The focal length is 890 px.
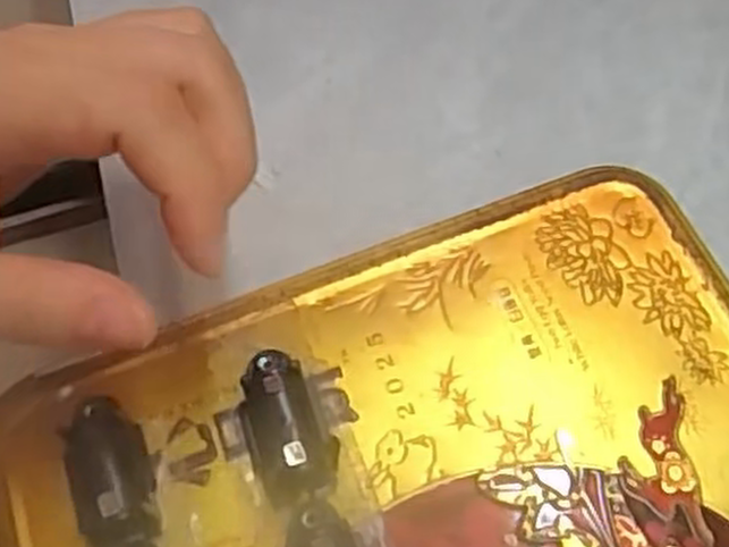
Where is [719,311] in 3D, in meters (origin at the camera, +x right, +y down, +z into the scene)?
(0.094, 0.010, 0.229)

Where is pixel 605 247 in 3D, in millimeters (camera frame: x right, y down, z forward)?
(67, -7, 242)

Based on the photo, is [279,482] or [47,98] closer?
[47,98]

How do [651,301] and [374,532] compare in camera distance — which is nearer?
[374,532]

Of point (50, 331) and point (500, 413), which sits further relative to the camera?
point (500, 413)

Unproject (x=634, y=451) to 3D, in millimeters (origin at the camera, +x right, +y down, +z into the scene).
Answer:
(65, 43, 213)

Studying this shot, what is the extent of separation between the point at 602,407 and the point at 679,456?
21 mm

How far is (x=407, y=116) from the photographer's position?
0.923 ft

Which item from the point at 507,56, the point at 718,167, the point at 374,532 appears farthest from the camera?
the point at 507,56

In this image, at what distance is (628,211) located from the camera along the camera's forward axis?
0.803 ft

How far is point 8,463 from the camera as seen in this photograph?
0.219 meters

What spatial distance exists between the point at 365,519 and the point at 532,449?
0.142ft

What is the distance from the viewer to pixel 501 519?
0.684ft

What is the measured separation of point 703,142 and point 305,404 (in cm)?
15.0

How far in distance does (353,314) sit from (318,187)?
5.4 centimetres

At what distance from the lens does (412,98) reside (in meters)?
0.284

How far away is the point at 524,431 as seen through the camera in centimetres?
21.9

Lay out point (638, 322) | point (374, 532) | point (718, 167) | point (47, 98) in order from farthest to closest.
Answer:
point (718, 167), point (638, 322), point (374, 532), point (47, 98)

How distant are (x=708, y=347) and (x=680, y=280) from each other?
2.0cm

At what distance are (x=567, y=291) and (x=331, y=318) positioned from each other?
0.207 feet

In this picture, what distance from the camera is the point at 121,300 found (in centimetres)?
18.6

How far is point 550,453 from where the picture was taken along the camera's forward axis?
21.5cm

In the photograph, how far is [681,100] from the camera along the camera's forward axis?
278 millimetres
